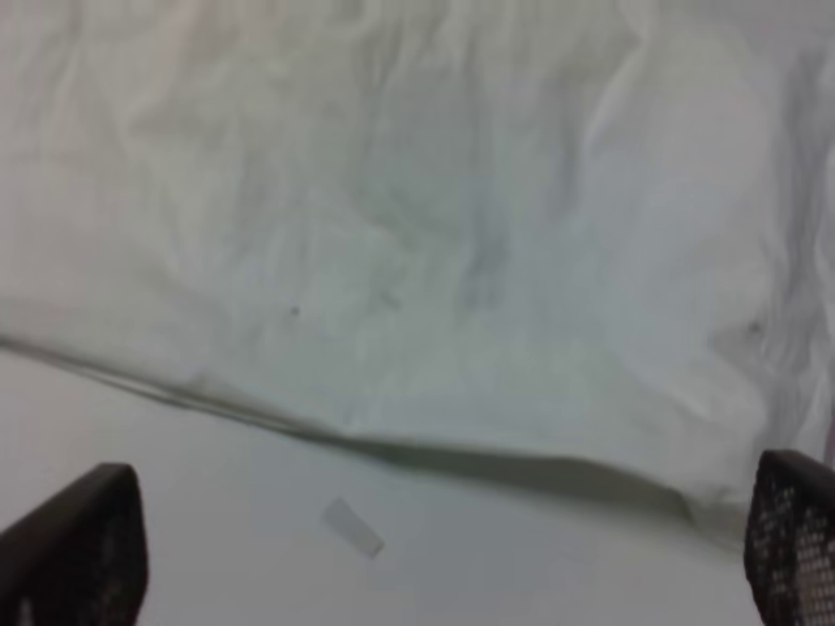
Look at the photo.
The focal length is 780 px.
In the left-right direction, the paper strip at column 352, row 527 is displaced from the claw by 3.2 centimetres to the left.
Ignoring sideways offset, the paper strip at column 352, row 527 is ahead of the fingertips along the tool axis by 19.7 centimetres.
